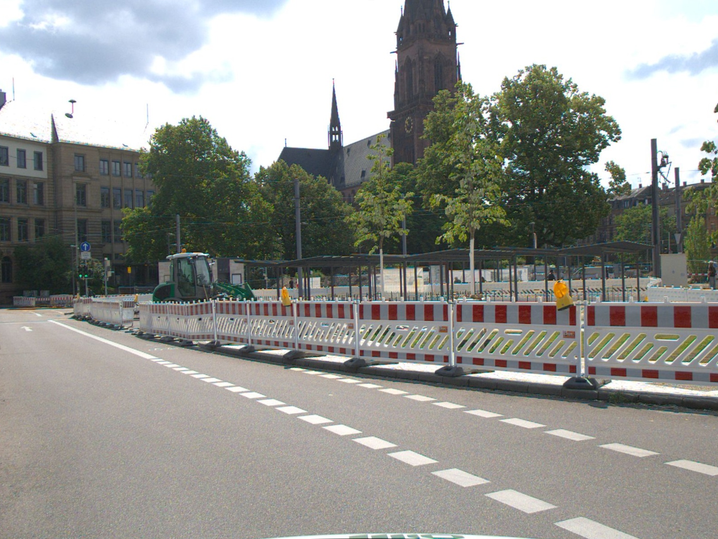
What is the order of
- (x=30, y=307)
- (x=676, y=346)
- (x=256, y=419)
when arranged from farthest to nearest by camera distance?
(x=30, y=307)
(x=676, y=346)
(x=256, y=419)

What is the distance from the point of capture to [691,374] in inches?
341

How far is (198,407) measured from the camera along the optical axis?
879 centimetres

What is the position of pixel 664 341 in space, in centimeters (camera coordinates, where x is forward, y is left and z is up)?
(1793, -761, -169)

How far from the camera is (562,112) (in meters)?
69.2

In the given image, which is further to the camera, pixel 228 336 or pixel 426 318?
pixel 228 336

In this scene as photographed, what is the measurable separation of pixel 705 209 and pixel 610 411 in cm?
1108

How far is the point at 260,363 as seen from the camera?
1446 cm

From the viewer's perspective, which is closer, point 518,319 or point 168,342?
point 518,319

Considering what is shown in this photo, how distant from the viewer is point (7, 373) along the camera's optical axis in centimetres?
1348

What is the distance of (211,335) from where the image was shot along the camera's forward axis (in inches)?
722

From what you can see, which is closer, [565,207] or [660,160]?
[660,160]

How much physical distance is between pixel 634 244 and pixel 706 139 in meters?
11.1

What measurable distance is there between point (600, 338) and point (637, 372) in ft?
34.1

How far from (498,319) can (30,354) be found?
1243 cm

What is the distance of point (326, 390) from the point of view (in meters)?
10.0

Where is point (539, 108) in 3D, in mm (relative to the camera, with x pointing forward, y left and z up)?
(65917, -16497, 14008)

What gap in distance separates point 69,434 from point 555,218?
62627mm

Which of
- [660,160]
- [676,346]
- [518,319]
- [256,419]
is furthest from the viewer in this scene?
[660,160]

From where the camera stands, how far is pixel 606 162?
225 feet

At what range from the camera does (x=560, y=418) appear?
7491 millimetres

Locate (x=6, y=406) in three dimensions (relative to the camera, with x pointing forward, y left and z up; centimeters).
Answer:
(942, 455, -168)

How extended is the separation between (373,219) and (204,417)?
15.0 m
